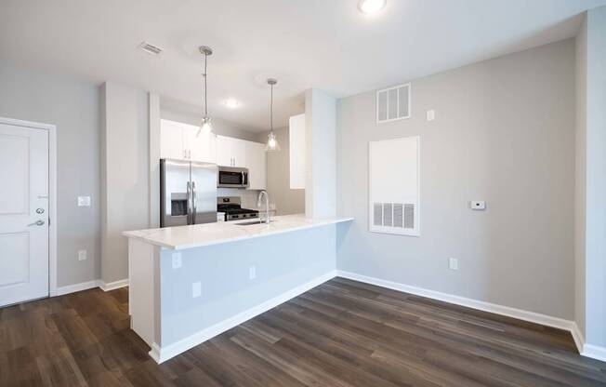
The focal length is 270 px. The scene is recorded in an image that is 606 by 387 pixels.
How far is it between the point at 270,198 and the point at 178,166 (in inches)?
90.2

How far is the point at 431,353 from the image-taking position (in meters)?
2.13

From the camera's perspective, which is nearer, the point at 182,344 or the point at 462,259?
the point at 182,344

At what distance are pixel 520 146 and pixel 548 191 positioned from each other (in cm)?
49

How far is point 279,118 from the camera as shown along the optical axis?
5.00 m

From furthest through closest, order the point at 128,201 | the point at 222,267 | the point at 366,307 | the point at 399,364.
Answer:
the point at 128,201
the point at 366,307
the point at 222,267
the point at 399,364

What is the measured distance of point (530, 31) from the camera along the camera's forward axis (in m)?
2.31

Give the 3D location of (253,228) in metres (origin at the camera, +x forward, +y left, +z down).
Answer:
(2.61, 0.49, 0.34)

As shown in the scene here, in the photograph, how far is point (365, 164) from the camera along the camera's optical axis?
3.69 metres

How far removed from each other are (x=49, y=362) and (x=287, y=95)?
3.64 m

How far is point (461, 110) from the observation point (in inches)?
117

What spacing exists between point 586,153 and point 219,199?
514 cm

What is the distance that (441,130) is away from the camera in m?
3.09

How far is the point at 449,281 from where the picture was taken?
10.1 ft

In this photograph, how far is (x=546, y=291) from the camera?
253cm

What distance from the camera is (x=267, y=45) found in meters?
2.51

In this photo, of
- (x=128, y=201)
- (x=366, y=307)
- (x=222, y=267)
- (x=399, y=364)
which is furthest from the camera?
(x=128, y=201)

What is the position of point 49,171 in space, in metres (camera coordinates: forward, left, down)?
(3.18, 3.02, -0.26)

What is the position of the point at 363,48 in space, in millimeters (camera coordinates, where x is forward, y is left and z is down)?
(2584, -590, -1400)

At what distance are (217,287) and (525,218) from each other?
3045 millimetres

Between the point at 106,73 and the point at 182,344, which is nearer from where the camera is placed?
the point at 182,344

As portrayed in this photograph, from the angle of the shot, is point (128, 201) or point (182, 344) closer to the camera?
point (182, 344)

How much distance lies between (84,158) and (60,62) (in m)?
1.11
